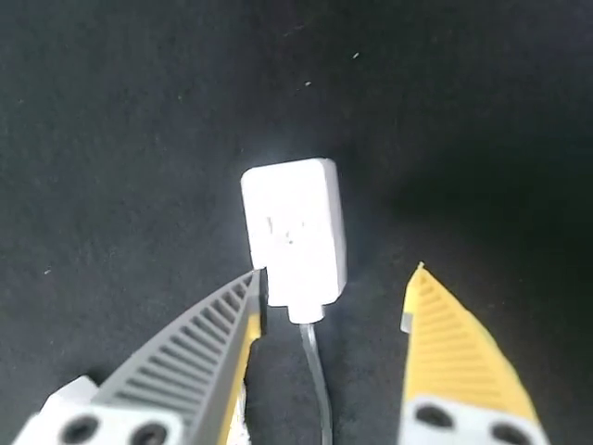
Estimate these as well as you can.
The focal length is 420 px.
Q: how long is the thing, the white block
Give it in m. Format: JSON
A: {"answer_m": 0.059}
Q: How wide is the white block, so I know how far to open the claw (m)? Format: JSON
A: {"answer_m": 0.034}
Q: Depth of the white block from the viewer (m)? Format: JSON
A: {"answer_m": 0.146}
